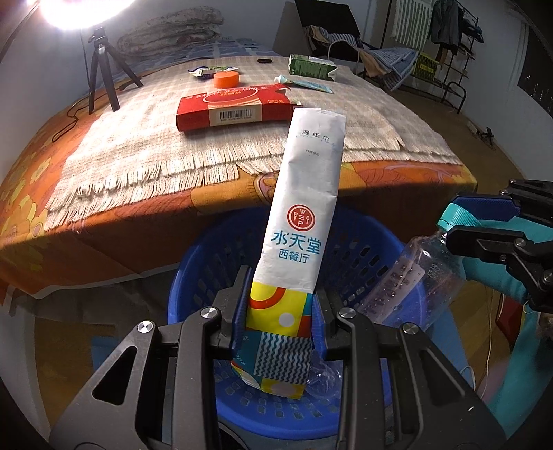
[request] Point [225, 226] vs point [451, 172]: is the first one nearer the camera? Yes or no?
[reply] Yes.
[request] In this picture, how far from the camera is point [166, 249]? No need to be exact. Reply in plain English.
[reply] Somewhere near 23 cm.
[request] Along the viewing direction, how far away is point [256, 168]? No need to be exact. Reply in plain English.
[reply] Point [256, 168] sits about 19 cm away.
